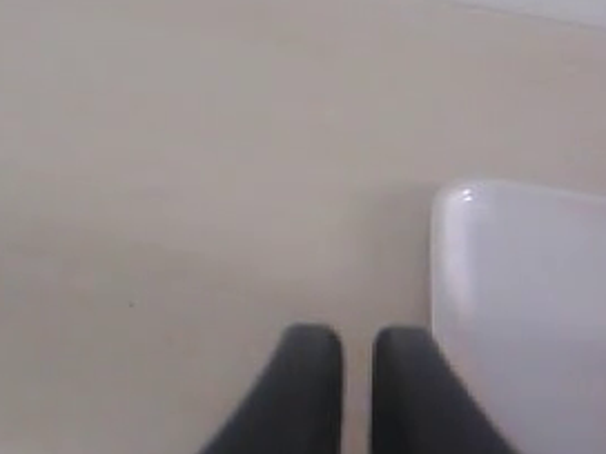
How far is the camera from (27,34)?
0.56 meters

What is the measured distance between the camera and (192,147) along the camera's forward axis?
0.49 m

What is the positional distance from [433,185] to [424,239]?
4.3cm

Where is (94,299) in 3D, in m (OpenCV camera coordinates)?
(-0.075, 0.026, 0.404)

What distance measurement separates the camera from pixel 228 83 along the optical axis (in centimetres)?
54.7

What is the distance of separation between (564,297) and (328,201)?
109 millimetres

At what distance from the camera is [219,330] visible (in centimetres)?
39.9

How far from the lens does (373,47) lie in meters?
0.60

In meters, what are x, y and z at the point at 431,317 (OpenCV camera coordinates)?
(0.049, 0.034, 0.419)

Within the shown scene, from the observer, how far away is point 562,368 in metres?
0.41

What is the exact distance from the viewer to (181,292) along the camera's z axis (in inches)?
16.26

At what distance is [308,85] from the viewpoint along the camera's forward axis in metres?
0.56

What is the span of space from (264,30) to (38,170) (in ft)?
0.61

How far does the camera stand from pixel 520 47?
24.85 inches

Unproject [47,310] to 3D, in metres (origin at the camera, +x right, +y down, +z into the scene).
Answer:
(-0.089, 0.029, 0.397)

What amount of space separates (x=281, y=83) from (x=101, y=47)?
92 millimetres

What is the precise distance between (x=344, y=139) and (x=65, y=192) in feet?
0.45

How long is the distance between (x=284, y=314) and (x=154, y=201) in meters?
0.08
